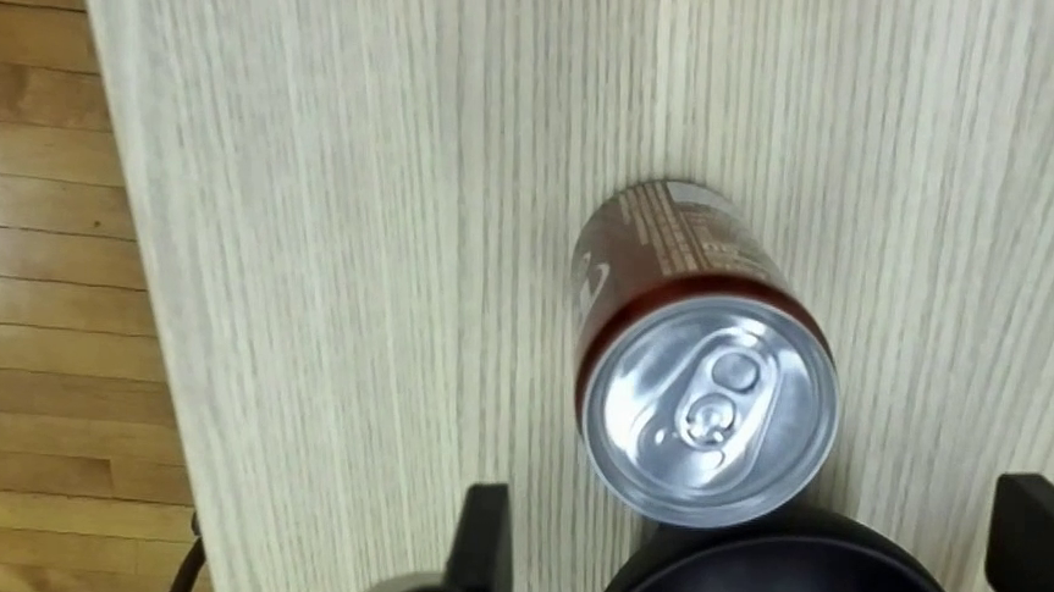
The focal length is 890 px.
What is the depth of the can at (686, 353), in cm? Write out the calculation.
Real span ≈ 5.1 cm
Opposite edges: (576, 357), (828, 350)
Span in the image = √((828 − 576)² + (357 − 350)²) = 252 px
Distance = focal length × real span ÷ span in the image = 890 × 5.1 ÷ 252 = 18.0 cm
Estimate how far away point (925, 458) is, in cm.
31.3
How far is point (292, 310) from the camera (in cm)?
28.5
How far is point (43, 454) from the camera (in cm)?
113.4
